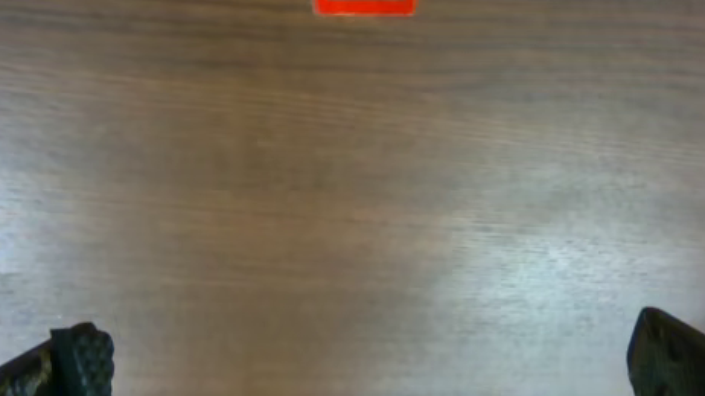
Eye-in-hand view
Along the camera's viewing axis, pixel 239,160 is 19.5 centimeters out.
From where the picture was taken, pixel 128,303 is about 22.8 centimeters away.
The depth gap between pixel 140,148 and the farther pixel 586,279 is 5.5 centimeters.
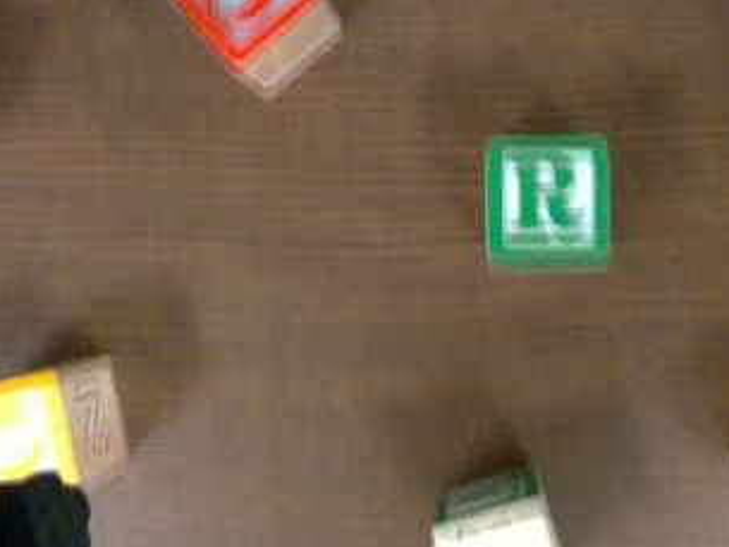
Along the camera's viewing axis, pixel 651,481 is 21.8 centimeters out.
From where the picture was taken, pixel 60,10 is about 24.2 centimeters away.
